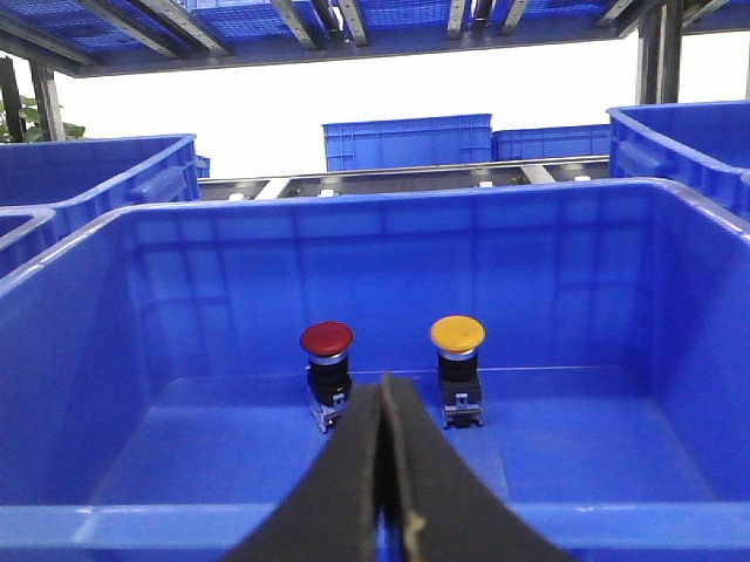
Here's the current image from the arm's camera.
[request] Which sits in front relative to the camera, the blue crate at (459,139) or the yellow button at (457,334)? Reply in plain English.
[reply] For the blue crate at (459,139) versus the yellow button at (457,334), closer to the camera is the yellow button.
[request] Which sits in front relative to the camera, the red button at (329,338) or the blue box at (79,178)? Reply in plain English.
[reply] For the red button at (329,338) versus the blue box at (79,178), closer to the camera is the red button.
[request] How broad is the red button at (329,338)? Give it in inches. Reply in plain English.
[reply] The estimated width of the red button at (329,338) is 1.5 inches.
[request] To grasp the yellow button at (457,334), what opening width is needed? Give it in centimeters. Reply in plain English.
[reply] The breadth of the yellow button at (457,334) is about 3.7 centimeters.
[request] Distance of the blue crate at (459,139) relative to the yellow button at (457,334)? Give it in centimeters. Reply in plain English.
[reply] Measured point to point, the yellow button at (457,334) and the blue crate at (459,139) are 102.0 centimeters apart.
